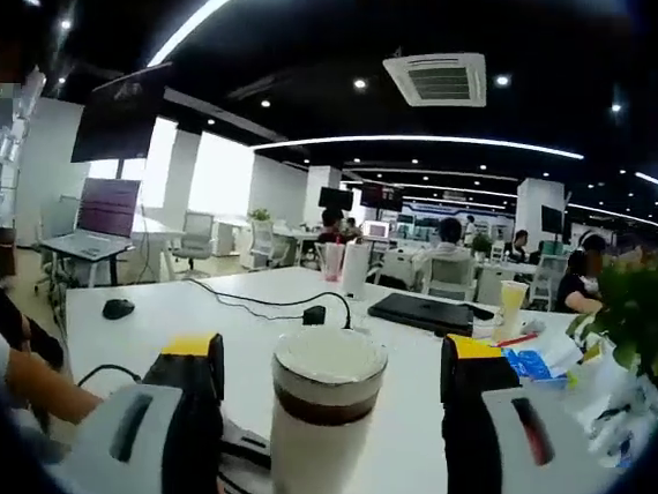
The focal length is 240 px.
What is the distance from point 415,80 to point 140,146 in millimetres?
2459

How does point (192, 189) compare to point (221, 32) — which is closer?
point (221, 32)

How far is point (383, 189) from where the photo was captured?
121.78 inches

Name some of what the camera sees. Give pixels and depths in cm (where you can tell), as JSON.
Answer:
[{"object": "black laptop", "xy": [420, 312], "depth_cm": 72.7}, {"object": "cable", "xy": [271, 304]}, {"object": "green plant", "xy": [640, 307]}, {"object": "white lid", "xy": [329, 360], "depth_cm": 10.8}, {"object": "mouse", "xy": [117, 307]}]

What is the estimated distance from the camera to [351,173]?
6.023 meters

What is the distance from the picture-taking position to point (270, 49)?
206.8cm

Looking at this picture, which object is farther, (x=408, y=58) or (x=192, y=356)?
(x=408, y=58)

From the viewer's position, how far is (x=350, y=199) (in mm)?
4077

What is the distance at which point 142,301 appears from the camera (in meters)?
0.537

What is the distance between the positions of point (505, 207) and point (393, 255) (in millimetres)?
4306

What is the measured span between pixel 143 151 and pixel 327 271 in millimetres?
943

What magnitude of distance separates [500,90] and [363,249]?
2.832 m

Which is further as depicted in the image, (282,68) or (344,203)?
(344,203)

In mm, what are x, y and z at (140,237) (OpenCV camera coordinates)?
(-1850, -57, 1865)

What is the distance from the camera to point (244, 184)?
5492 millimetres

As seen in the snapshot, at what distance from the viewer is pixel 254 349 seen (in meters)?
0.478

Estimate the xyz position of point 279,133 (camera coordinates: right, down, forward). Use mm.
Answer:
(-1080, -2476, 4851)

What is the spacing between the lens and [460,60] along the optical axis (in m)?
1.426
